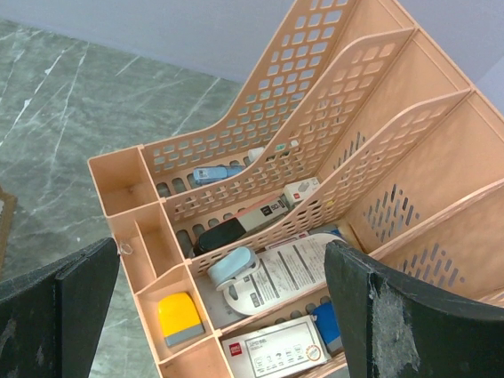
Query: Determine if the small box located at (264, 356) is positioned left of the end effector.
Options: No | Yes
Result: No
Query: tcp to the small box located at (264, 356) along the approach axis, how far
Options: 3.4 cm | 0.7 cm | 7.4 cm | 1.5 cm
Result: 3.4 cm
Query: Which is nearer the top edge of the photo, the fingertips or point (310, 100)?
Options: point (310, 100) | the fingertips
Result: point (310, 100)
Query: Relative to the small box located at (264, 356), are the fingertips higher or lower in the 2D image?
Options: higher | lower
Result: higher
